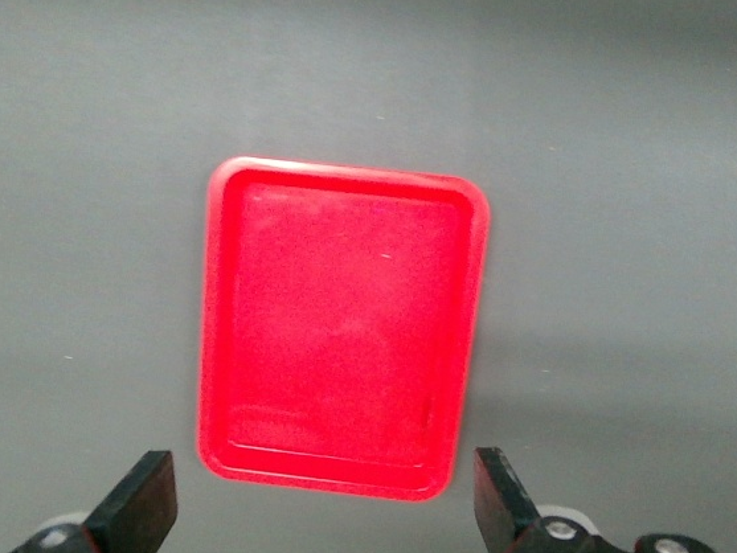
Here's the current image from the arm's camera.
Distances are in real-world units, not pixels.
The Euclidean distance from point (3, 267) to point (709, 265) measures 0.729 meters.
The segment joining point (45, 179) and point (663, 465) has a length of 0.713 meters.
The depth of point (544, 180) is 0.507 meters.
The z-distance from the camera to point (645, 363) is 0.527 meters.
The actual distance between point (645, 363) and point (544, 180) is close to 0.215 meters.
